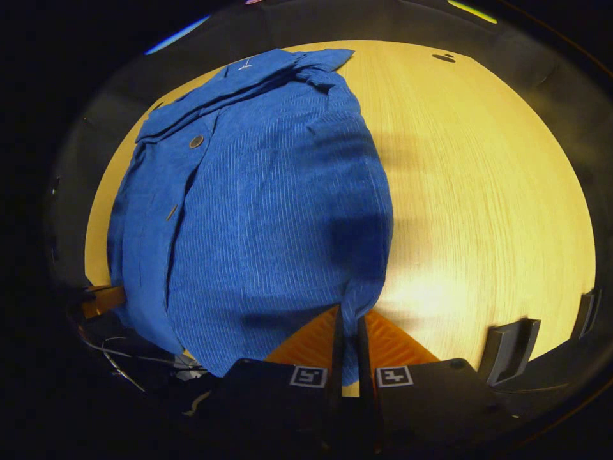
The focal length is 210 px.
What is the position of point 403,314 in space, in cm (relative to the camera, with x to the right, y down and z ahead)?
(6.7, 6.9, 12.3)

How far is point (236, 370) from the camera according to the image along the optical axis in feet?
0.214

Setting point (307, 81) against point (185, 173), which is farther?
point (307, 81)

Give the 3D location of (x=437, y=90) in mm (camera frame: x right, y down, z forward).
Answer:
(164, -225, 176)

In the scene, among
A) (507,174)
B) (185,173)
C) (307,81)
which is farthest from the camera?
(307,81)

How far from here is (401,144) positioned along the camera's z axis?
0.161 metres

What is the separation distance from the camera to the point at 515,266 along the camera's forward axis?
0.337ft

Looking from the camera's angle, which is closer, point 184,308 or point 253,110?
point 184,308

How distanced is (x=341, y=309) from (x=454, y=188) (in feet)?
0.469

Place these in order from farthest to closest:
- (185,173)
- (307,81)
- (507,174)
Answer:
(307,81)
(185,173)
(507,174)

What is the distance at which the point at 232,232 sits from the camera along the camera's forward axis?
0.161 metres

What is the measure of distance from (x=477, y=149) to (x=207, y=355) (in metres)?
0.335

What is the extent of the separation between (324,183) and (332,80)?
0.560 feet

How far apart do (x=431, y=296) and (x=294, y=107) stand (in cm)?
25.3

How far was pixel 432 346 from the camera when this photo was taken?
109mm

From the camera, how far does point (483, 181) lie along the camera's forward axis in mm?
130

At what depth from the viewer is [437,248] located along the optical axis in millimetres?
129

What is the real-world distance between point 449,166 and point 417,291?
0.417 feet

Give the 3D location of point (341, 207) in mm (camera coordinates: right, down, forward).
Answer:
(25, -18, 145)

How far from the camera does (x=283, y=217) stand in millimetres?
156

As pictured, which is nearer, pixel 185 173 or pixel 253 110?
pixel 185 173

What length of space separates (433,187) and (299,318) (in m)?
0.156

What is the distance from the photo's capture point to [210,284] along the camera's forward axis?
0.151 m
